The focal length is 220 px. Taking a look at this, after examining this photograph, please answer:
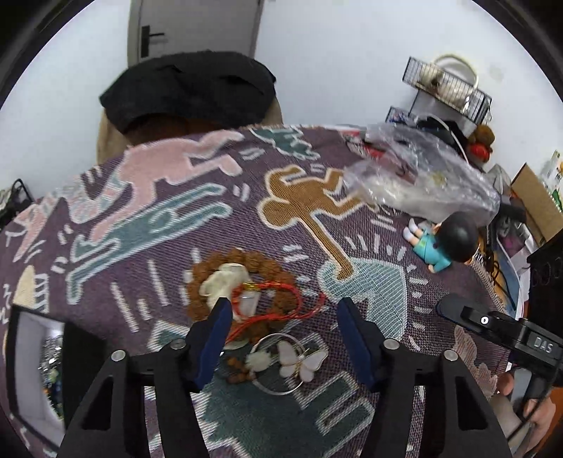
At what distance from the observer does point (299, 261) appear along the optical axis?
21.9cm

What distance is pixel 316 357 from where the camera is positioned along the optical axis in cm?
15.7

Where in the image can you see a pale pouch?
(225, 282)

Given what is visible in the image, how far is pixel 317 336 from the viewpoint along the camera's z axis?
0.572 feet

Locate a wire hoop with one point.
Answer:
(282, 366)

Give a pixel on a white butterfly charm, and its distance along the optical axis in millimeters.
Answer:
(303, 359), 156 millimeters

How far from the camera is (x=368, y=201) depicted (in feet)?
0.976

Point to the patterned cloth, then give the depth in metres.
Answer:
[169,218], 0.224 metres

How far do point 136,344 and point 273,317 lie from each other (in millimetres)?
123

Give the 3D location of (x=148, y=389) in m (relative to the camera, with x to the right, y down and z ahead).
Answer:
(-0.108, 0.115, 0.119)

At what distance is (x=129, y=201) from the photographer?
0.758ft

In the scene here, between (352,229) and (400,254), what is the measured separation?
0.240 feet

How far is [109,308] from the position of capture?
0.150 metres

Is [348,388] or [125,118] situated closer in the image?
[348,388]

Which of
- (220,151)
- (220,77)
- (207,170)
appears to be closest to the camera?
(207,170)

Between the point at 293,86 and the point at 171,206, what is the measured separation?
1150 mm

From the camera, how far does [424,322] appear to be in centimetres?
19.5

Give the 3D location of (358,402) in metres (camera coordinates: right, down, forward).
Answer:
(0.063, 0.133, 0.140)

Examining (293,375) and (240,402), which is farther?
(293,375)

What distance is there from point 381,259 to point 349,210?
82mm

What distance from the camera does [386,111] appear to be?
2.136 ft
